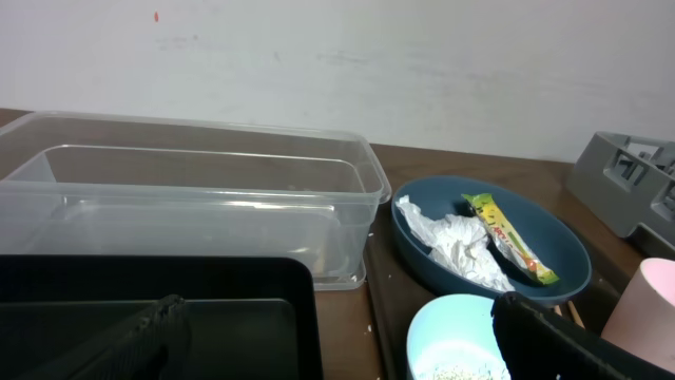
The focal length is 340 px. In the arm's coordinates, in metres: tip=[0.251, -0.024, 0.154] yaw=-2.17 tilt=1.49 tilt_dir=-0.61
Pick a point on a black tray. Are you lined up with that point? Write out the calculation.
Black tray: pixel (69, 295)
Spot straight below the gripper: below the image
Offset right in the image: about -0.186 m
Offset up in the image: about 0.119 m
Image right, in the arm's axes = (cos(yaw), sin(yaw)) = (cos(-2.17), sin(-2.17)) = (-0.564, -0.826)
Image up, in the arm's axes = (-sin(yaw), cos(yaw)) = (0.826, -0.564)
Move = offset right * image right + offset up * image up = -0.186 * (-0.564, -0.826) + 0.119 * (0.826, -0.564) = (0.203, 0.087) m
New position = tip + move = (0.251, -0.024) + (0.203, 0.087) = (0.454, 0.063) m
Distance to move = sqrt(0.203^2 + 0.087^2) = 0.221 m
Lined up (within 0.02 m)? 0.221 >= 0.02, so no
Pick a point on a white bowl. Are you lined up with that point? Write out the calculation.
White bowl: pixel (450, 336)
Spot straight below the gripper: below the image
Offset right in the image: about 0.113 m
Offset up in the image: about 0.108 m
Image right, in the arm's axes = (cos(yaw), sin(yaw)) = (cos(-2.17), sin(-2.17)) = (-0.564, -0.826)
Image up, in the arm's axes = (-sin(yaw), cos(yaw)) = (0.826, -0.564)
Move = offset right * image right + offset up * image up = 0.113 * (-0.564, -0.826) + 0.108 * (0.826, -0.564) = (0.025, -0.154) m
New position = tip + move = (0.251, -0.024) + (0.025, -0.154) = (0.276, -0.178) m
Distance to move = sqrt(0.025^2 + (-0.154)^2) = 0.156 m
Lined up (within 0.02 m)? 0.156 >= 0.02, so no
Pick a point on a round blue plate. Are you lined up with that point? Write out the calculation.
Round blue plate: pixel (435, 193)
Spot straight below the gripper: below the image
Offset right in the image: about 0.142 m
Offset up in the image: about 0.308 m
Image right, in the arm's axes = (cos(yaw), sin(yaw)) = (cos(-2.17), sin(-2.17)) = (-0.564, -0.826)
Image up, in the arm's axes = (-sin(yaw), cos(yaw)) = (0.826, -0.564)
Move = offset right * image right + offset up * image up = 0.142 * (-0.564, -0.826) + 0.308 * (0.826, -0.564) = (0.174, -0.291) m
New position = tip + move = (0.251, -0.024) + (0.174, -0.291) = (0.425, -0.315) m
Distance to move = sqrt(0.174^2 + (-0.291)^2) = 0.339 m
Lined up (within 0.02 m)? 0.339 >= 0.02, so no
